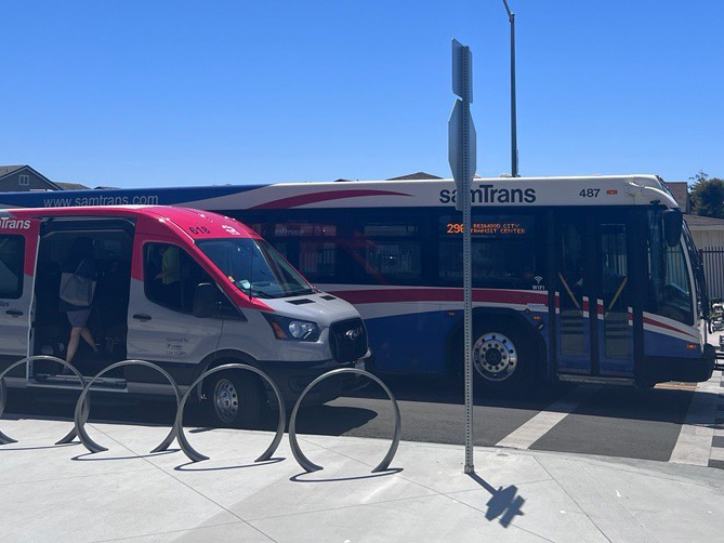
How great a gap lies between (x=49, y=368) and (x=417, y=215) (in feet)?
17.7

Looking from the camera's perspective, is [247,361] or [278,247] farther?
[278,247]

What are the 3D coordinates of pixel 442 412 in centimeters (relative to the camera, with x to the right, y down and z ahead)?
(101, 177, 987)

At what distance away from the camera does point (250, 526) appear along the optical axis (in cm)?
519

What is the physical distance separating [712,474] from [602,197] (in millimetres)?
4572

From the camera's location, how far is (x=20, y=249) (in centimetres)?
963

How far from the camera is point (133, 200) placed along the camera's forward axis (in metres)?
13.0

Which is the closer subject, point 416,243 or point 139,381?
point 139,381

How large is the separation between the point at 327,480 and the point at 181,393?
3.21 m

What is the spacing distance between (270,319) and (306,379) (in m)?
0.75

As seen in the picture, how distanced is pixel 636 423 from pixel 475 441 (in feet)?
7.51

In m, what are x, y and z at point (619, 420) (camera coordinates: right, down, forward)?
(3.11, 1.80, 9.48)

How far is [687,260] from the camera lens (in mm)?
10294

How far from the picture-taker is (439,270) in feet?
37.2

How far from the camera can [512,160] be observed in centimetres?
1973

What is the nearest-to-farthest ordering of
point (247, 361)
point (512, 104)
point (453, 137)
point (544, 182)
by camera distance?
point (453, 137) → point (247, 361) → point (544, 182) → point (512, 104)

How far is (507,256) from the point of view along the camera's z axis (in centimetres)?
1099

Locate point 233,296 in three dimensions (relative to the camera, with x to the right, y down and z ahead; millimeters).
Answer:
(-1410, 278, 8634)

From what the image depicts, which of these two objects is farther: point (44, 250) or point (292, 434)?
point (44, 250)

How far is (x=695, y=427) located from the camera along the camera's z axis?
358 inches

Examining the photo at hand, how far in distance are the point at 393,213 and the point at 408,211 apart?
233 mm

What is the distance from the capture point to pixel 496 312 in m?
10.9

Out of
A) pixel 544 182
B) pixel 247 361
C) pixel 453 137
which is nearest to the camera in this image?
pixel 453 137
